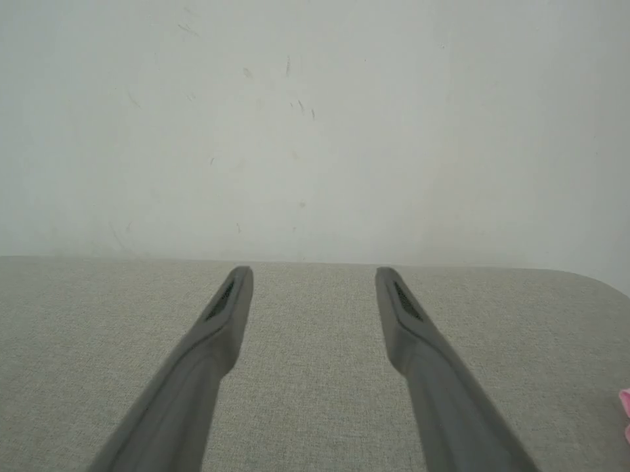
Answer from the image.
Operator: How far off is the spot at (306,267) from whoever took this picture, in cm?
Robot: 47.0 centimetres
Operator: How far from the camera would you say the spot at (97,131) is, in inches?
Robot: 22.3 inches
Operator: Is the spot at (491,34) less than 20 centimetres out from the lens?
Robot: Nope
